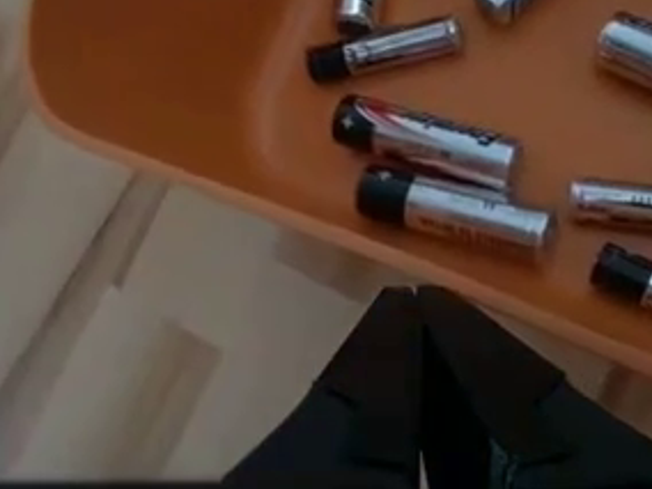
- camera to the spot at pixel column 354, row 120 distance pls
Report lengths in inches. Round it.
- Roughly 8 inches from the viewpoint.
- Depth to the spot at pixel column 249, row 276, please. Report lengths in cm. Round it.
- I'd estimate 21 centimeters.
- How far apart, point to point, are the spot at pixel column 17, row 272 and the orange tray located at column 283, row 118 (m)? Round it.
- Around 0.10 meters, point to point.
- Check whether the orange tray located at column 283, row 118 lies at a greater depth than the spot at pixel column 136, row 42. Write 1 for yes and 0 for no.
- 1
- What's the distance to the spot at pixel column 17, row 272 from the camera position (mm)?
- The depth is 246 millimeters.
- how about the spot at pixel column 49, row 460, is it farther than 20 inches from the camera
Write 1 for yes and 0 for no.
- 0
